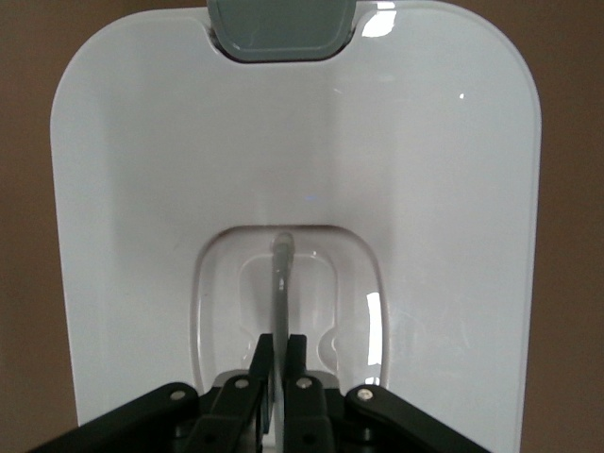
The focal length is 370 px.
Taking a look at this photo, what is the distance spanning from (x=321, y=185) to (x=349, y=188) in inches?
0.52

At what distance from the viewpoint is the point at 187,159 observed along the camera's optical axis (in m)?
0.173

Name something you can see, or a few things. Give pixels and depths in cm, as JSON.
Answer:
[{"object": "thin grey handle", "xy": [281, 283], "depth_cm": 16.7}]

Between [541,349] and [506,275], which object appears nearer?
[506,275]

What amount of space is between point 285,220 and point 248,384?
77 millimetres

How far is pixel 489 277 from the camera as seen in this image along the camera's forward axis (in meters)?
0.171

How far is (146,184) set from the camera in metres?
0.176

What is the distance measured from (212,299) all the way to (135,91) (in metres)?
0.106

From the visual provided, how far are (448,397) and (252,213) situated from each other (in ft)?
0.438

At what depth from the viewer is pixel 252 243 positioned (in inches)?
6.92

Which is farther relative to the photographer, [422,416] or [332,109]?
[332,109]

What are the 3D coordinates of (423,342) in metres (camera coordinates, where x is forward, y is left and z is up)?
(0.179, -0.058, -0.055)

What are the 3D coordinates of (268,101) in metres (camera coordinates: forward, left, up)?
(0.166, 0.017, 0.059)

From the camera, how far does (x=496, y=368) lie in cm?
17.7

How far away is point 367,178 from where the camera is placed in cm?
16.8

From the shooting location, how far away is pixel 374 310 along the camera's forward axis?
17.7 centimetres

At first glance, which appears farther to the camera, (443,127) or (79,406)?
(79,406)

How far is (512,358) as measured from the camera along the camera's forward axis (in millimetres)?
175
